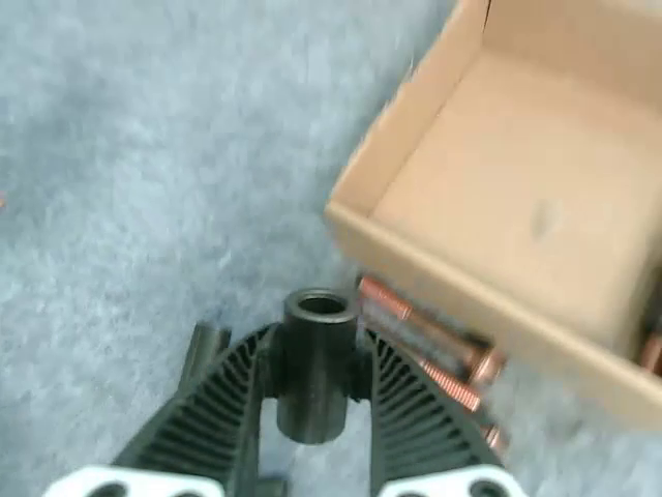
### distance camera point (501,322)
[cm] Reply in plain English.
Point (501,322) sits 18 cm from the camera.

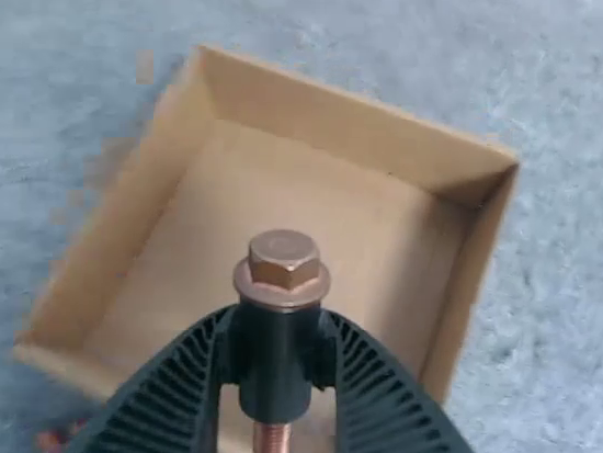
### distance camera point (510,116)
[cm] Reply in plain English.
Point (510,116) sits 27 cm from the camera.

